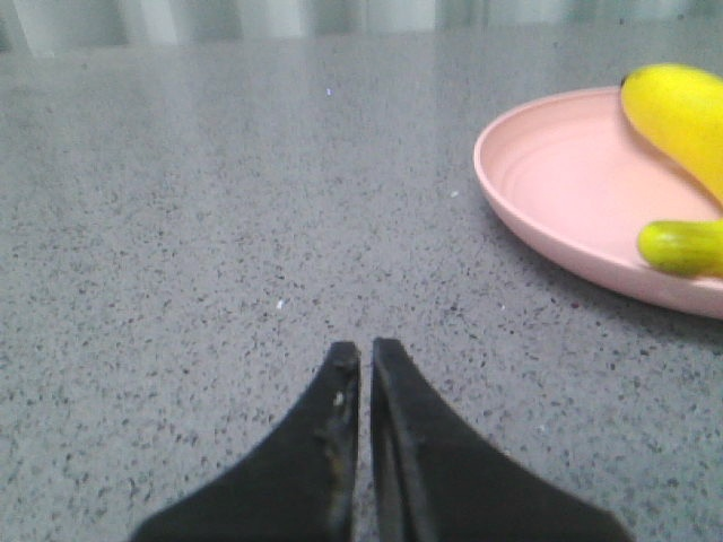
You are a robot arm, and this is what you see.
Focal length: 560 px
The real-world distance between point (64,47) and point (198,264) is approximately 514 mm.
In camera coordinates, point (197,19) has a depth of 641 mm.
The Euclidean distance from point (297,246) to point (197,19) measures 487 mm.
From the camera's viewpoint, the farther of point (64,47) and point (137,404) is point (64,47).
The scene depth at point (198,264) is 251 mm.
Of the two, point (297,246) and point (298,368), the farther is point (297,246).
The camera sees point (644,213) at a depth of 269 mm.
Measured point to point, point (137,404) and point (298,368) are 53 mm apart.
